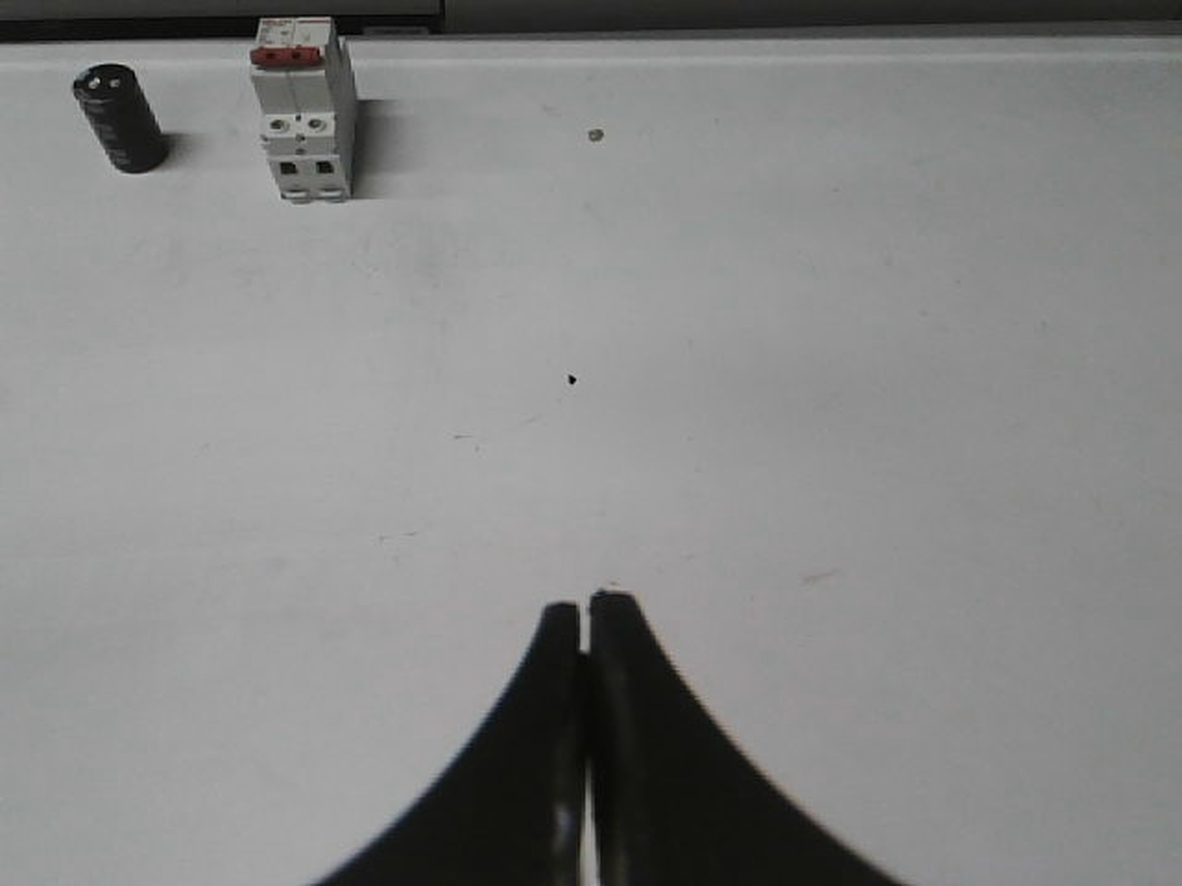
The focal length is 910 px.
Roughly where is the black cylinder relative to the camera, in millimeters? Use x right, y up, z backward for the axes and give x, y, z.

[-229, 148, -450]

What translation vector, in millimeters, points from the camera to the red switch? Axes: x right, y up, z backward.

[-134, 152, -440]

